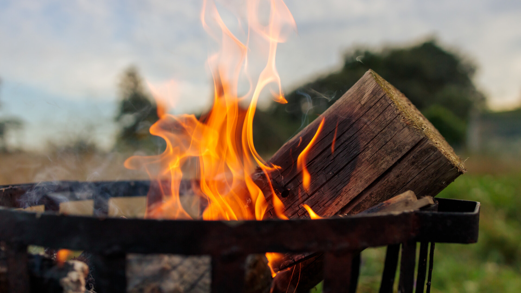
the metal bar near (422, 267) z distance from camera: 32 centimetres
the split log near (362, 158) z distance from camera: 37 centimetres
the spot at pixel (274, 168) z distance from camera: 40 centimetres
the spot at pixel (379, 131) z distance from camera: 37 centimetres
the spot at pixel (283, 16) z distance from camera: 43 centimetres
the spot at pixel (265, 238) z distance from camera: 25 centimetres
